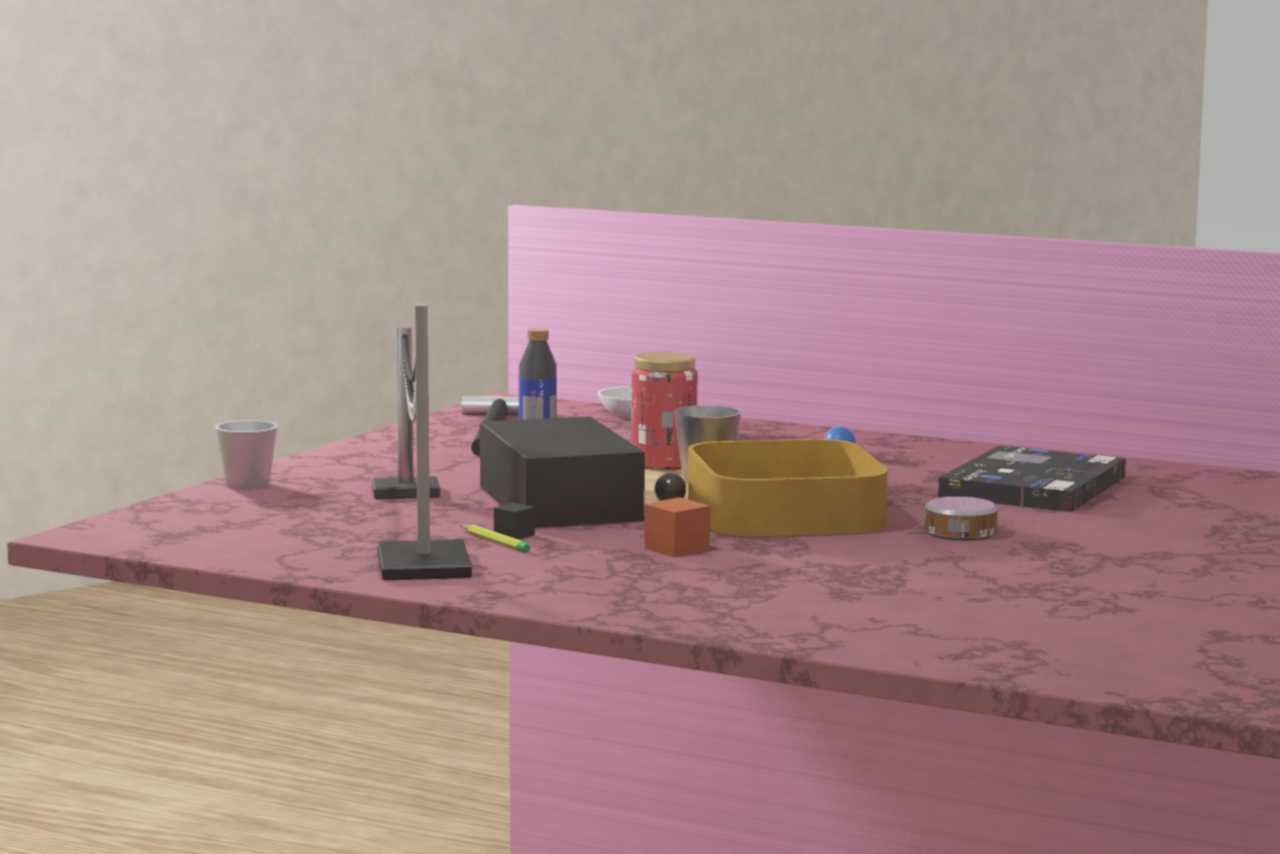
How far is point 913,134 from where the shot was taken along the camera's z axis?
7.23 meters

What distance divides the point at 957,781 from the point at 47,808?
1640 millimetres

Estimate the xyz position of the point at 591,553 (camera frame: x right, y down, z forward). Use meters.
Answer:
(-0.055, 0.143, 2.814)

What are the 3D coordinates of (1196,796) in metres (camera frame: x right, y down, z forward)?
(0.774, 0.514, 3.466)

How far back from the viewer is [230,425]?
316.2 centimetres

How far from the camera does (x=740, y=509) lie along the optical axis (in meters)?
2.89

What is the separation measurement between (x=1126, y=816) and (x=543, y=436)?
1082mm

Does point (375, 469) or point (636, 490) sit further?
point (375, 469)

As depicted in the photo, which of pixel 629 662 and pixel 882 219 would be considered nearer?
pixel 629 662

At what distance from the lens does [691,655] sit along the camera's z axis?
2.46 m

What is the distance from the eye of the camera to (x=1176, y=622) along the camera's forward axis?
2547mm

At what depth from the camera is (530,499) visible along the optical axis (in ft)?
9.57

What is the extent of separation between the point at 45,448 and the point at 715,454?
116.08 inches

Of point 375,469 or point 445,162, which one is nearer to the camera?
point 375,469

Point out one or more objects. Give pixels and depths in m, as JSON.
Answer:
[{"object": "pencil", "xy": [497, 538], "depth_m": 2.851}]

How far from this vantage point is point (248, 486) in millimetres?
3124

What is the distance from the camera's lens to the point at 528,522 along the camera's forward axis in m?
2.88

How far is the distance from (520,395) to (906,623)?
3.238 ft
